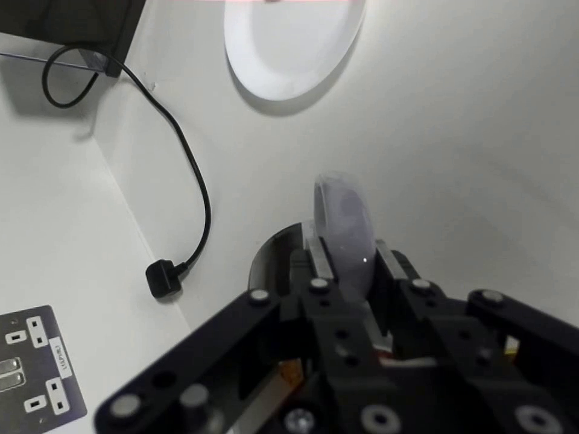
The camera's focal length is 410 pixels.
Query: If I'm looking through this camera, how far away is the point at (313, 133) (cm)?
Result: 41.0
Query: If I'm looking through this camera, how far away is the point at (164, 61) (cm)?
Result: 56.9
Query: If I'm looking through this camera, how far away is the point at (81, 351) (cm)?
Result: 48.1
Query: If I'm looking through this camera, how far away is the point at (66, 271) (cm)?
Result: 53.8
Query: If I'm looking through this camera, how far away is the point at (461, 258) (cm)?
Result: 32.8
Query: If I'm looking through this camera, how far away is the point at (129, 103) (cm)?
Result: 64.0
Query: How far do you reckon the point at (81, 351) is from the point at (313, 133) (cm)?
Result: 37.2
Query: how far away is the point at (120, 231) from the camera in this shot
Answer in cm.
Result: 63.3
